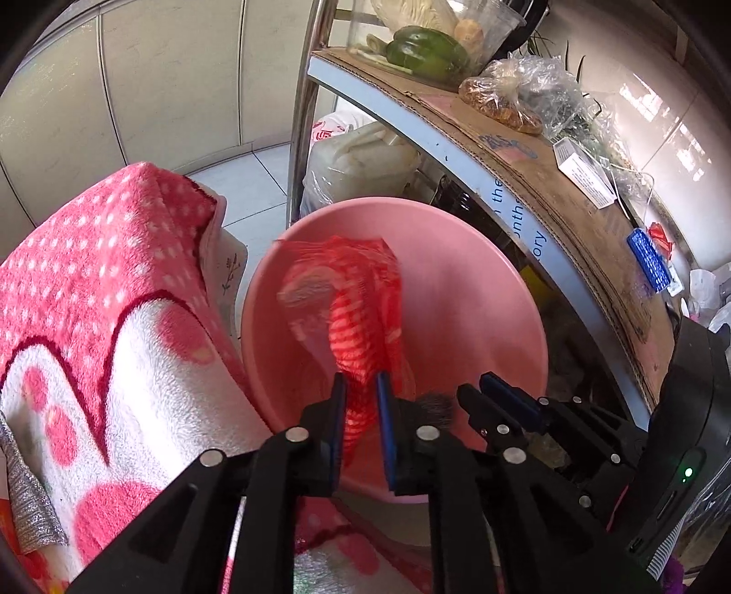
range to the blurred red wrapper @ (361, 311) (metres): 0.12
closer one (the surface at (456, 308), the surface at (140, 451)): surface at (140, 451)
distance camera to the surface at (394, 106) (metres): 0.24
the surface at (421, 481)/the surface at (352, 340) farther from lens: surface at (352, 340)
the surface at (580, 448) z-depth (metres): 0.11
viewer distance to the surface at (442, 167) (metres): 0.25
